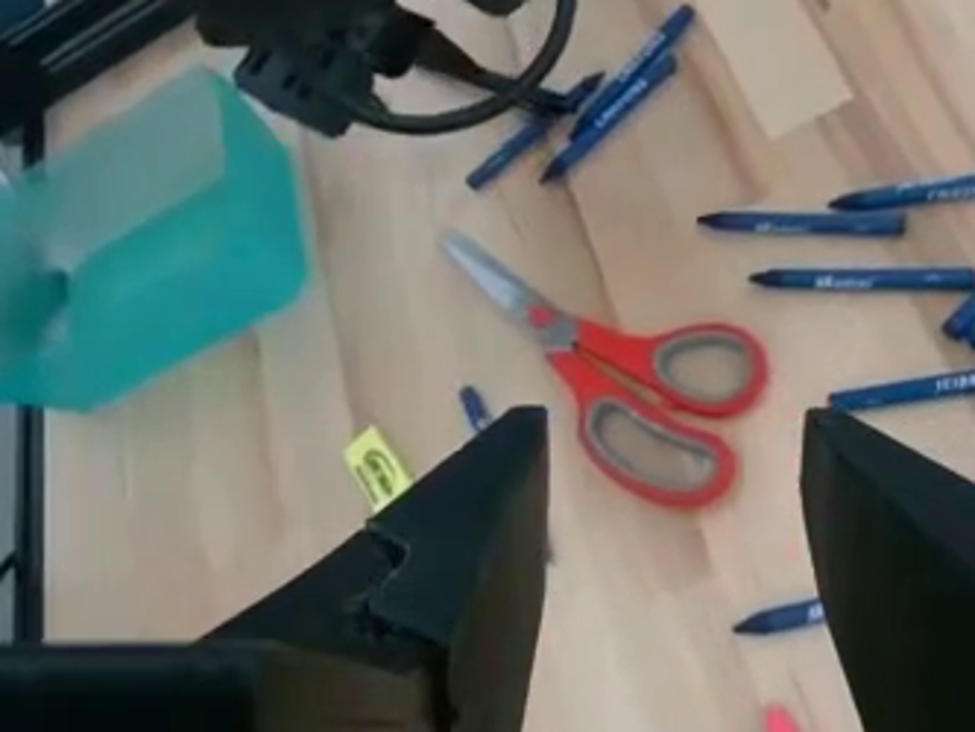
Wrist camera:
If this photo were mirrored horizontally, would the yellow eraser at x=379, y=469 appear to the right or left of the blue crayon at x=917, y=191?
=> Right
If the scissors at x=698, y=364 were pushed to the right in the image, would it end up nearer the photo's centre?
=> No
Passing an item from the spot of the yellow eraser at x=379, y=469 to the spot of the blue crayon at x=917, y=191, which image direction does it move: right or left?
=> Right
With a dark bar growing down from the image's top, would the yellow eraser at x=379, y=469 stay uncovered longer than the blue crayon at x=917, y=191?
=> Yes
